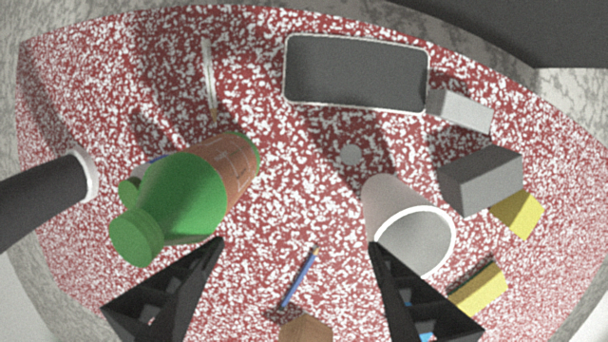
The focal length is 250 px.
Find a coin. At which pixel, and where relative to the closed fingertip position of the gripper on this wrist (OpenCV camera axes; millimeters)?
(351, 154), offset (55, -68, 91)

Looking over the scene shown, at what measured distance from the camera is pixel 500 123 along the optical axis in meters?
0.231

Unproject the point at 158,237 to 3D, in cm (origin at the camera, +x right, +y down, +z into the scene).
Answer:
(-7.4, 3.4, 10.6)

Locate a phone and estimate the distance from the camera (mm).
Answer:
(355,73), 223 mm

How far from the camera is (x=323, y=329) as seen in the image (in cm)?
32.0

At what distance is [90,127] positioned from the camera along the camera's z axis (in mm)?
263

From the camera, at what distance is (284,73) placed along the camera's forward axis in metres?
0.227

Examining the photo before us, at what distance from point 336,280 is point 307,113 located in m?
0.218

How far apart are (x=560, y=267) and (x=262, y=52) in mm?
686

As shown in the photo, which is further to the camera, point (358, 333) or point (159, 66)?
point (358, 333)

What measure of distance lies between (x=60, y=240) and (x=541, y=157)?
0.923 metres

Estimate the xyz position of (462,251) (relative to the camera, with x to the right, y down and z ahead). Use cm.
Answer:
(22.3, 11.3, 28.3)

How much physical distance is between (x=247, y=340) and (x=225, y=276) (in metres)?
0.162

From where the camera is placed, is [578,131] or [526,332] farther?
[526,332]

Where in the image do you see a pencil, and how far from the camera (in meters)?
(298, 278), 0.297 meters

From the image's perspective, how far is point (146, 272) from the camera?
33.1cm

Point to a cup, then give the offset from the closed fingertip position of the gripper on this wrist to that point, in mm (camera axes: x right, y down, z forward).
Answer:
[410, 231], offset (110, 8, 56)

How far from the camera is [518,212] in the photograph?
0.212 meters

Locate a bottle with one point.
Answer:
(185,197)

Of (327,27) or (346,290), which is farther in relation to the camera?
(346,290)

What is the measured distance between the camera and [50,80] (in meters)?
0.243

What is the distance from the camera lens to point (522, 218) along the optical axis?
211 mm

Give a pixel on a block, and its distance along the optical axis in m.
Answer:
[459, 110], 0.195 m
